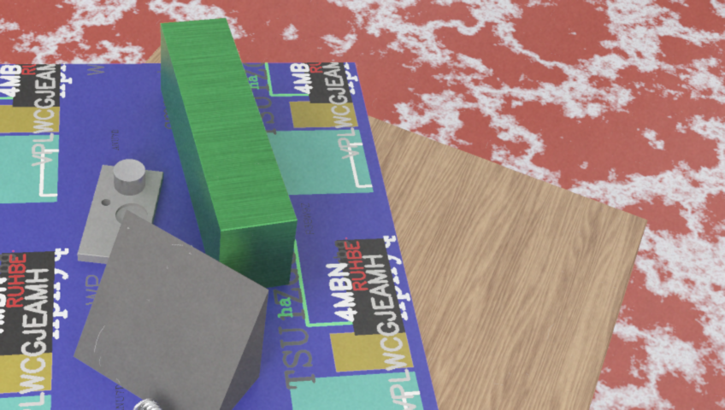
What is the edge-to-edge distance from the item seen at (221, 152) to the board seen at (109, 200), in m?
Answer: 0.019 meters
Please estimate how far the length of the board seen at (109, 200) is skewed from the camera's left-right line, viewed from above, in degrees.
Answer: 88 degrees
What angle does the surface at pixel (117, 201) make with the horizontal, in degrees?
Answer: 1 degree
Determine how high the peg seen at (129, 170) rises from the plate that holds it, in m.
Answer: 0.018 meters
